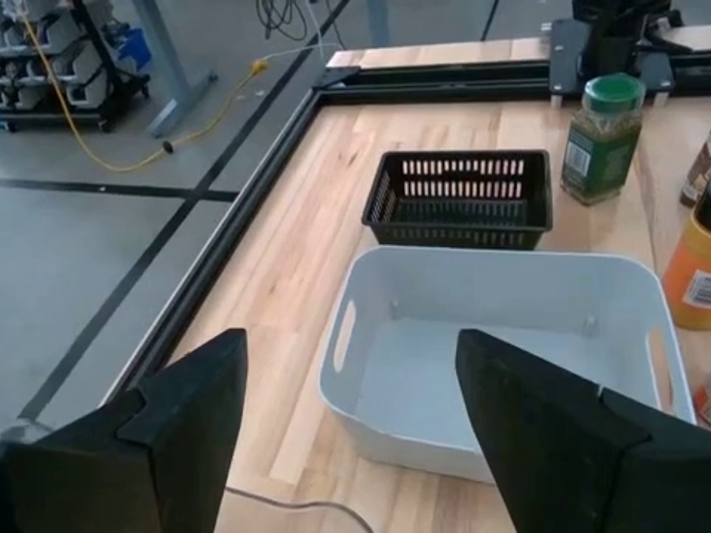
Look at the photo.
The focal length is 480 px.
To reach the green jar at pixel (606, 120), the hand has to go right.
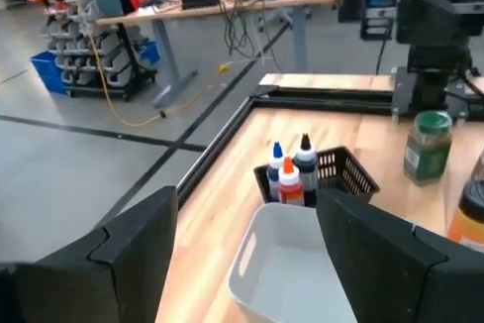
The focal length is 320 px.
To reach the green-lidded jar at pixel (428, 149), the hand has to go right.
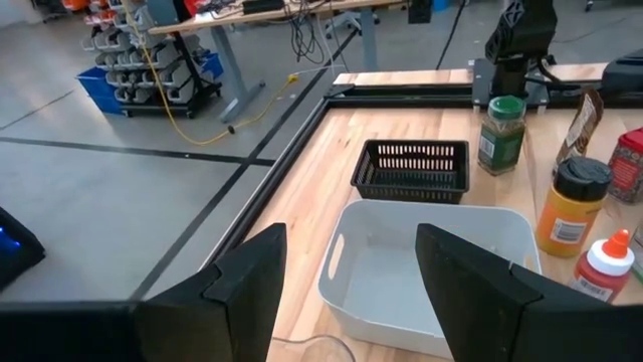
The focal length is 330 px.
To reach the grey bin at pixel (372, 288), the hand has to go right.
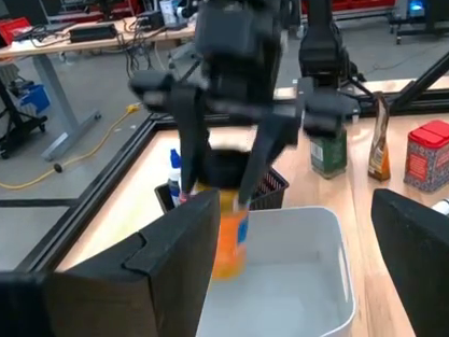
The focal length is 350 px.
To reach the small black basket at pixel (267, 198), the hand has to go left.
